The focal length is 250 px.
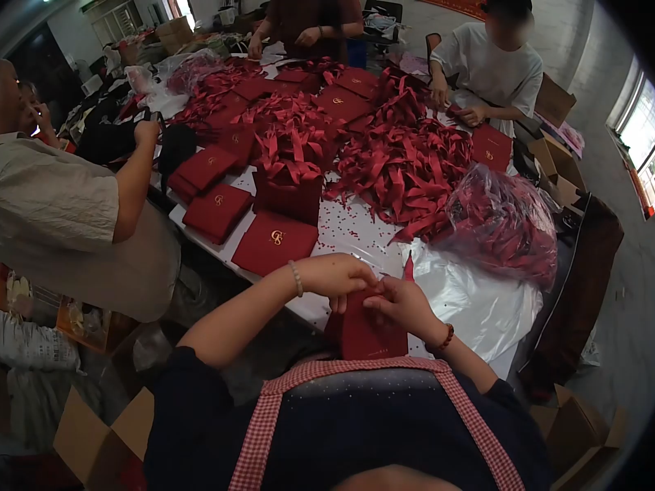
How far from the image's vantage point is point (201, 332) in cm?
27.9

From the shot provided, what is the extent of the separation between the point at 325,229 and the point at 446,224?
0.282 meters

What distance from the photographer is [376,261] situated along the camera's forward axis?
1.834ft

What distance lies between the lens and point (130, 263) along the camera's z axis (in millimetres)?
494

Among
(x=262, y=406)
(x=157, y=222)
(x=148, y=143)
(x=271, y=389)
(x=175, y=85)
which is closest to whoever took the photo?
(x=262, y=406)

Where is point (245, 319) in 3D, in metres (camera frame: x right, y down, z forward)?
(-0.103, 0.094, 0.297)

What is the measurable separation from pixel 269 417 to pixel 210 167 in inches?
24.20

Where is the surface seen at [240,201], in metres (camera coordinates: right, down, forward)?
(-0.209, -0.109, 0.579)

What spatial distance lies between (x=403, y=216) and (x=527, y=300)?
1.330ft

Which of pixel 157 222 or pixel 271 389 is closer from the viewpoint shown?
pixel 271 389

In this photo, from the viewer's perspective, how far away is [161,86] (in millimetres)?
890

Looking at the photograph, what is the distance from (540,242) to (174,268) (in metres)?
0.964

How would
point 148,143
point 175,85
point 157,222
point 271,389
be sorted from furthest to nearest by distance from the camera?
point 175,85, point 157,222, point 148,143, point 271,389

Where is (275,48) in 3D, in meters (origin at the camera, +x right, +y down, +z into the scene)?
(-0.358, -1.532, 1.464)

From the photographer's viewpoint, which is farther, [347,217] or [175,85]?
[175,85]

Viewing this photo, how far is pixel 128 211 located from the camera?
299mm

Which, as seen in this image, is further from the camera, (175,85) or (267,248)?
(175,85)

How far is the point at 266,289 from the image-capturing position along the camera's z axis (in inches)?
11.90

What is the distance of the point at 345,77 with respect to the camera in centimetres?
75.6

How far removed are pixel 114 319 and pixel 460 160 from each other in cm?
169.1

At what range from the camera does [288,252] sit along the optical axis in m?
0.517

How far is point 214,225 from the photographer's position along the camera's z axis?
547 mm

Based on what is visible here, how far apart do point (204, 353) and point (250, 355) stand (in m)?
0.896
